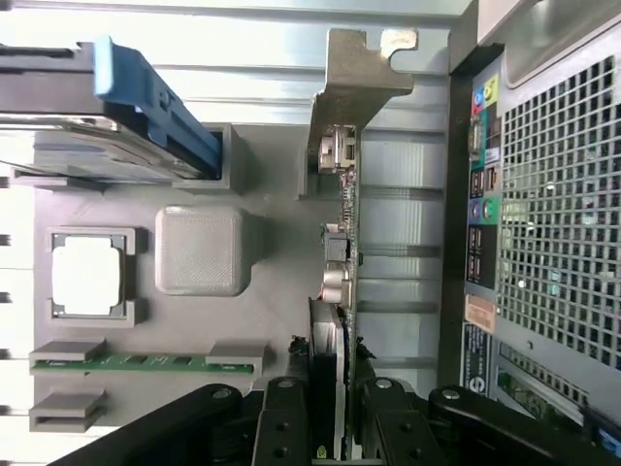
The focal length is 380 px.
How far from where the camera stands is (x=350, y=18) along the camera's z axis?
0.854ft

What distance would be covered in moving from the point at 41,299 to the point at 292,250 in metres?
0.17

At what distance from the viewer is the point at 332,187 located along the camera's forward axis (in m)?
0.26

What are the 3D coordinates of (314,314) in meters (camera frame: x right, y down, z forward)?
(0.002, 0.029, 0.143)

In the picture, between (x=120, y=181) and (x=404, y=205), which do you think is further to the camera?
(x=404, y=205)

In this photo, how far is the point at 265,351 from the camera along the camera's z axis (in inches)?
10.06

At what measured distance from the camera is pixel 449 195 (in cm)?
24.9

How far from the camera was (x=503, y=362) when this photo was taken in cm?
23.5

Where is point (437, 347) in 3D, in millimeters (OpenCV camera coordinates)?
(89, 77, 267)

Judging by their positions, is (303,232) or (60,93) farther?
(303,232)

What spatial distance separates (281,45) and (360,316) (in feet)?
0.64

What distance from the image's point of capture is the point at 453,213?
0.25m

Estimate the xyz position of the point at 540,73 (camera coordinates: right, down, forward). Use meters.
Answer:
(0.107, -0.076, 0.175)

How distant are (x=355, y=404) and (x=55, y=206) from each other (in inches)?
9.42

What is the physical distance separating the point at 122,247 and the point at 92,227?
2.4cm

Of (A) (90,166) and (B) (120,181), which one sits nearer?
(A) (90,166)

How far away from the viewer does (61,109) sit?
0.346 feet

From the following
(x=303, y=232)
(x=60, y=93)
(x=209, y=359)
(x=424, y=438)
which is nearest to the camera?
(x=424, y=438)

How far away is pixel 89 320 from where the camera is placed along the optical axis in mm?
245

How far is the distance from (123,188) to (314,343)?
0.613ft

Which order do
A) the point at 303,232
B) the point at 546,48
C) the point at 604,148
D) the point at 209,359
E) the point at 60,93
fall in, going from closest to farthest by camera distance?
the point at 60,93 → the point at 604,148 → the point at 546,48 → the point at 209,359 → the point at 303,232

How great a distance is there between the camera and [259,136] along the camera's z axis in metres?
0.26

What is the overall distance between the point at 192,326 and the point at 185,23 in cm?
20.7
